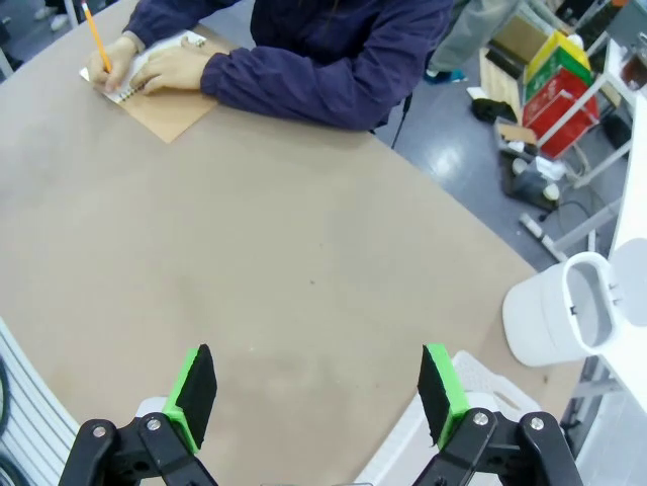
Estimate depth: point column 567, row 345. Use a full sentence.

The estimated depth of point column 567, row 345 from the camera is 37.4 cm.

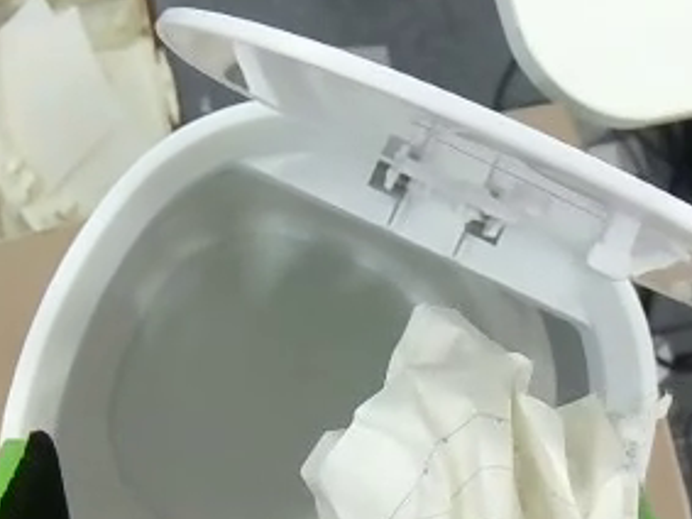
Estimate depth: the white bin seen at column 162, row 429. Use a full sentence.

The estimated depth of the white bin seen at column 162, row 429 from the camera is 20.0 cm.

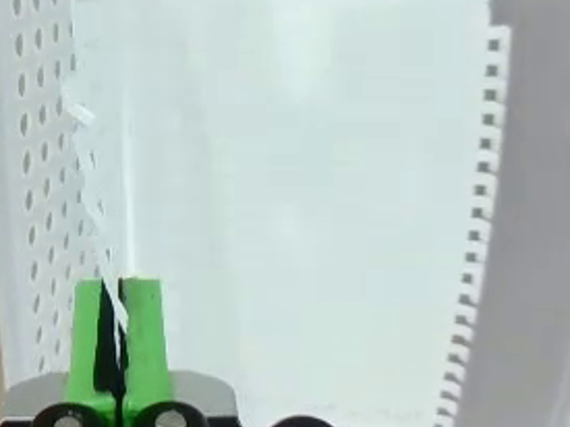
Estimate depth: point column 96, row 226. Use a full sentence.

The estimated depth of point column 96, row 226 from the camera is 27.3 cm.

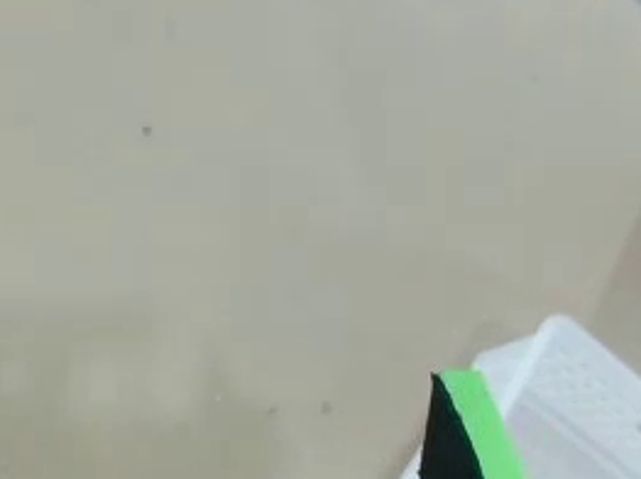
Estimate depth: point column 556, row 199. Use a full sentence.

The estimated depth of point column 556, row 199 from the camera is 46.5 cm.

